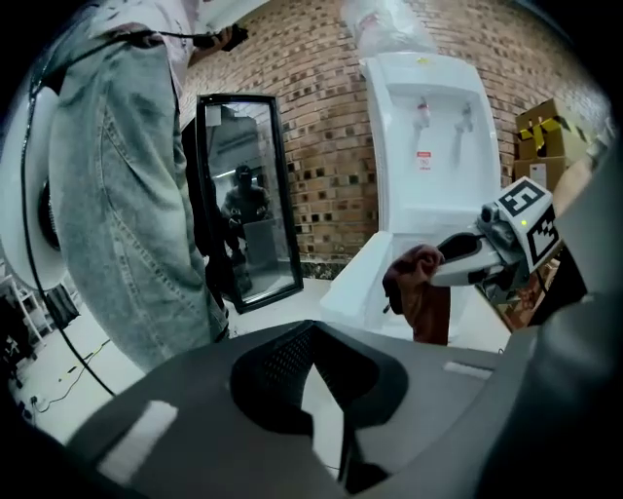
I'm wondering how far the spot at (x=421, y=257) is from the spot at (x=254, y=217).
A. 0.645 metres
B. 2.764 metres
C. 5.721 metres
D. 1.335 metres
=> A
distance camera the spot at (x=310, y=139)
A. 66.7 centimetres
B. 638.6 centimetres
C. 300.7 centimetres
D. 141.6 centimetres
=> A
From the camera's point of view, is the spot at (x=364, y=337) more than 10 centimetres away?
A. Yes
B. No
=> B
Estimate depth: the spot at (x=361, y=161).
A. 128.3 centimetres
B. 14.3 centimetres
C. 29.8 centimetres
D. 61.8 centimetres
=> D
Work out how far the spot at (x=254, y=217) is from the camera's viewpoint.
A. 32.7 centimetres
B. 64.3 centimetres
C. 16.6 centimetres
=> B
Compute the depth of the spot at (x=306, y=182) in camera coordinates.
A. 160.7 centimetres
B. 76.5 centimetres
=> B
